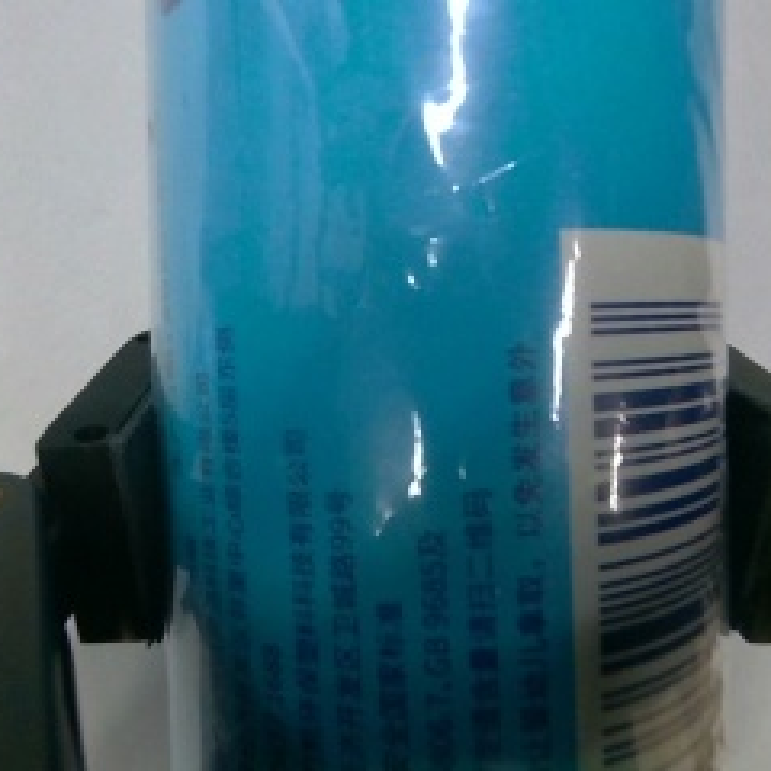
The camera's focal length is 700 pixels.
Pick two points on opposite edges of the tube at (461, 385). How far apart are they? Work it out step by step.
Real size ≈ 6.2 cm
Opposite edges: (155, 385), (724, 385)
Size in the image = 724 − 155 = 569 px
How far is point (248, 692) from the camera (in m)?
0.070
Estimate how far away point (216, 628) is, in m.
0.072
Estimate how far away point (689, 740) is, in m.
0.074
